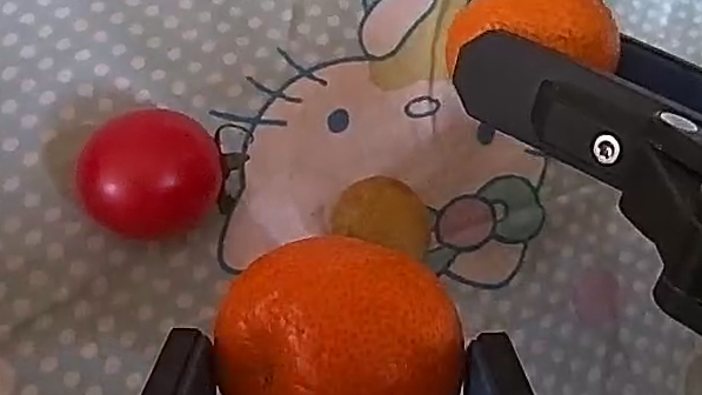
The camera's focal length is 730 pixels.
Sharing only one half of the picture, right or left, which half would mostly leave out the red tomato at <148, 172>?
right
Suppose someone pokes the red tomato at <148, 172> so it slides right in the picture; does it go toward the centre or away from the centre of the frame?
toward the centre
